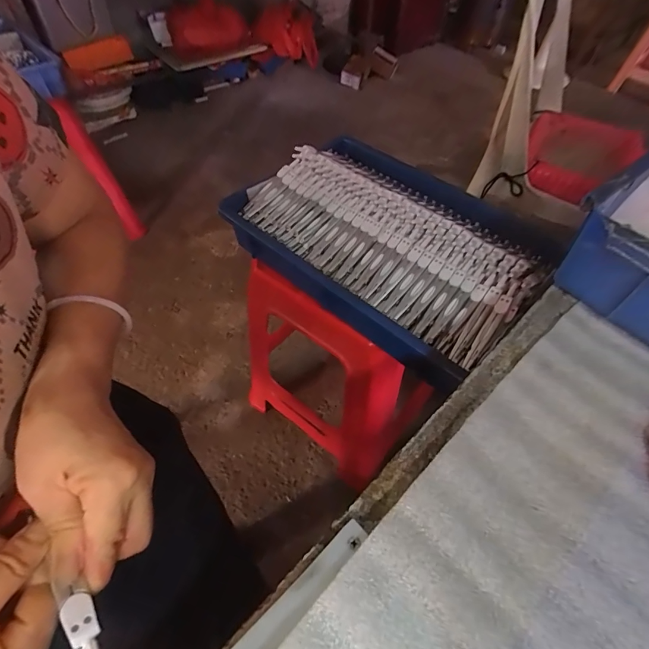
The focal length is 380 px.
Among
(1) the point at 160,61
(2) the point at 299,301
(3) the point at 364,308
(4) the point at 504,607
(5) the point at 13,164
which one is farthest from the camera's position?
(1) the point at 160,61

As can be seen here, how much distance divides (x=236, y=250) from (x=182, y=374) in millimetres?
459

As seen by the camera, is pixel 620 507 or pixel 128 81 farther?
pixel 128 81

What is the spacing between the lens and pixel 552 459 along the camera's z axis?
0.777ft

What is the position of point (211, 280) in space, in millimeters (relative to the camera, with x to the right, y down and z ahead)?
(-372, -144, 1247)

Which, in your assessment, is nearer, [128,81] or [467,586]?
[467,586]

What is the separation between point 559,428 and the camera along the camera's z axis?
24.8cm

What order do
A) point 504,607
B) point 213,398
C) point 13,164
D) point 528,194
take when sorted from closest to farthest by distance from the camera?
point 504,607, point 13,164, point 528,194, point 213,398

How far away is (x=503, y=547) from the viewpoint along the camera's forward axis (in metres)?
0.205

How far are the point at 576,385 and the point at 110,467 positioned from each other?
306 millimetres

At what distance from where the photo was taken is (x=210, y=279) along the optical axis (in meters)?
1.251

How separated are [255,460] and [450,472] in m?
0.737

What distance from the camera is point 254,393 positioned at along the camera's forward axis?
908mm

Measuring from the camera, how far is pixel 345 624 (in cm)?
17.7

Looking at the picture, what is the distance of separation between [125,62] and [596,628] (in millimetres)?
2452

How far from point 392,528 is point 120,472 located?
0.156 metres

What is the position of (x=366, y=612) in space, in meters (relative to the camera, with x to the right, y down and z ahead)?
(0.020, 0.138, 0.181)

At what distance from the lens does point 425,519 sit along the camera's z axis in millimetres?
206

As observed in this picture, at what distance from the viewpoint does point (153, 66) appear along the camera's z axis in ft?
6.034

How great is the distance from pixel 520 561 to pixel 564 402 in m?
0.109

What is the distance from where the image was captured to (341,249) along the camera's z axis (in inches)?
20.05

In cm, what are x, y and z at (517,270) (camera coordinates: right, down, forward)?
(23.2, -6.5, 45.3)
